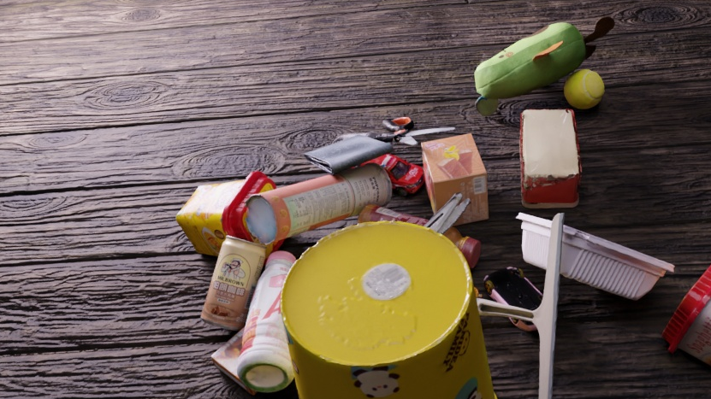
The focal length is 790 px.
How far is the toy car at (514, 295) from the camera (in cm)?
101.2
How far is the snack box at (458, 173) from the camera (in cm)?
114.1
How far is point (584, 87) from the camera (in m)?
1.262
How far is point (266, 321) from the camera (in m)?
0.944
